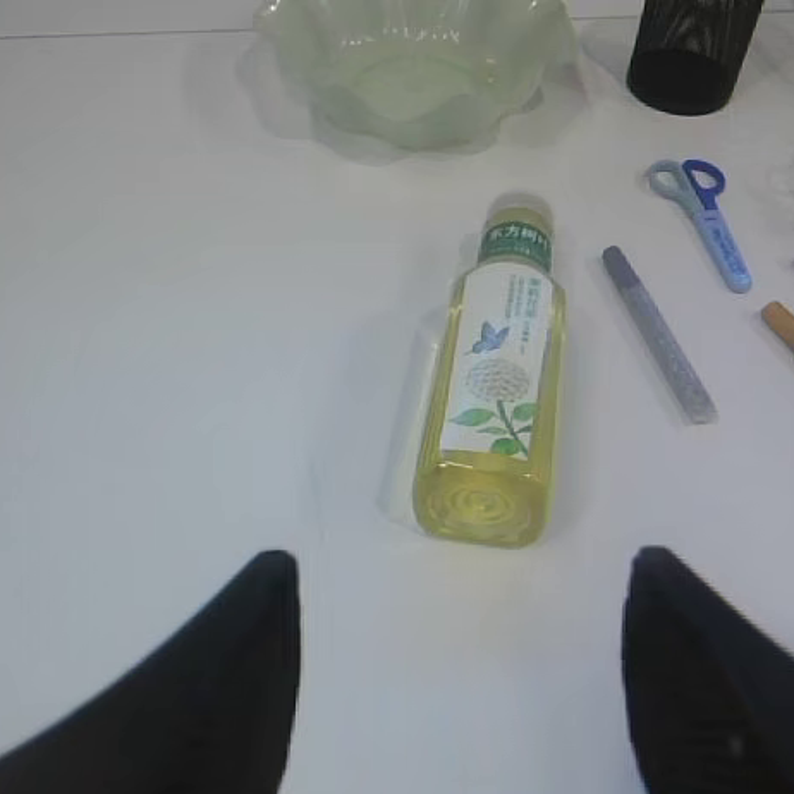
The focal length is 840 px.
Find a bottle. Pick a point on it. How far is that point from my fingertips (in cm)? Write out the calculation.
Where the fingertips would meet: at (462, 606), depth ≈ 12.0 cm
Bottle: at (488, 439), depth ≈ 35.6 cm
Ahead = object depth − fingertip depth = 35.6 − 12.0 = 23.6 cm
Right of the fingertips ≈ 1.5 cm
Down from the fingertips ≈ -0.8 cm
Distance = √(ahead² + right² + down²) = √(23.6² + 1.5² + (-0.8)²) = 23.7 cm
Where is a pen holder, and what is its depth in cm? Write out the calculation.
Position in the image: (691, 42)
Edge pixels: (639, 37), (742, 63)
Size in the image = √((742 − 639)² + (63 − 37)²) = 106 px
True size ≈ 7.5 cm
Distance = focal length × true size / size in the image = 840 × 7.5 / 106 = 59.4 cm
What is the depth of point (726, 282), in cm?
51.1
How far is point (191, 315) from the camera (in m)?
0.473
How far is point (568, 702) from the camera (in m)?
0.350
